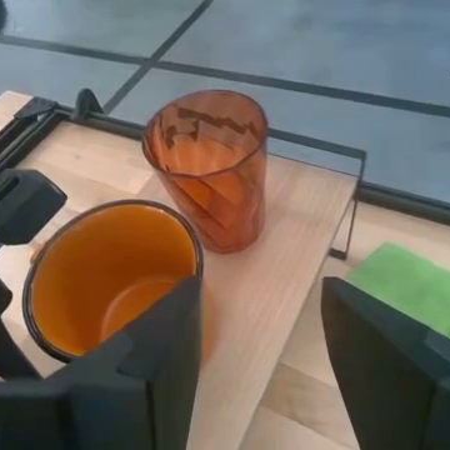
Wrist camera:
With respect to the fingers, the orange mug located at x=118, y=256 is located on the left.
Depth-wise, along the approach, the orange mug located at x=118, y=256 lies in front of the fingers by 182 millimetres.
